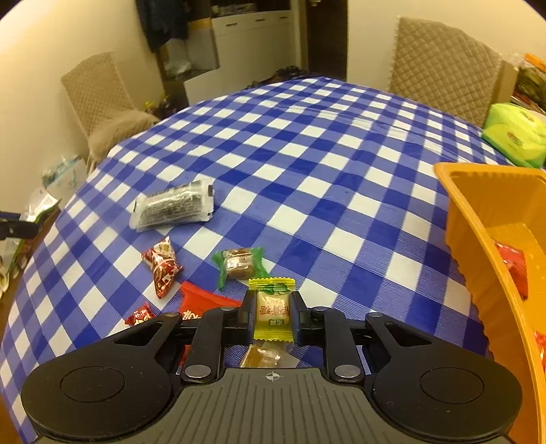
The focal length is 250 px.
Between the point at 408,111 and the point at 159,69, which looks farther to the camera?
the point at 159,69

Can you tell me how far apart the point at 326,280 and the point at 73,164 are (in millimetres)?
2017

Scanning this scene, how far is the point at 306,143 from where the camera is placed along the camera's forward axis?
0.311 metres

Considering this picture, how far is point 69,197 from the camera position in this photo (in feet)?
4.798

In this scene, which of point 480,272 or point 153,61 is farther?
point 153,61

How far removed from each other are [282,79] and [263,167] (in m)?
2.704

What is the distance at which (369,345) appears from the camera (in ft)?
0.261

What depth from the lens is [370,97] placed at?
0.413 m

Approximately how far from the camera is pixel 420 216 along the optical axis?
0.722 feet

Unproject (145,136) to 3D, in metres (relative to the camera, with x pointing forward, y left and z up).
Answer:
(0.374, 0.214, 0.169)

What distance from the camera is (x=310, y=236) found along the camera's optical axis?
0.216 meters

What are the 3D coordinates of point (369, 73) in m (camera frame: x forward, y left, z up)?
(1.038, -0.495, 0.821)

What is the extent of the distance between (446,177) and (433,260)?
73 millimetres

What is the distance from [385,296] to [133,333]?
0.168 metres

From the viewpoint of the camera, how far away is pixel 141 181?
29.4cm

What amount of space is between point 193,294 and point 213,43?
226.9cm

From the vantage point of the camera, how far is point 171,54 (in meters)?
1.710

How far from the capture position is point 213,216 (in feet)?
0.796

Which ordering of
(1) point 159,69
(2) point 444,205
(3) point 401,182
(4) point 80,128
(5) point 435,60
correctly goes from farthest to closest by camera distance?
(1) point 159,69 > (4) point 80,128 > (5) point 435,60 > (3) point 401,182 > (2) point 444,205

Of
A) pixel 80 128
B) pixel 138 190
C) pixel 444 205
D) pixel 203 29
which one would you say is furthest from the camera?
pixel 203 29

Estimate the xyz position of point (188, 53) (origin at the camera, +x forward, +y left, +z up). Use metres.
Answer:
(1.814, 0.764, 1.667)

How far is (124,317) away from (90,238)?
0.409 ft

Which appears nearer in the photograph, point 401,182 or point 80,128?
point 401,182
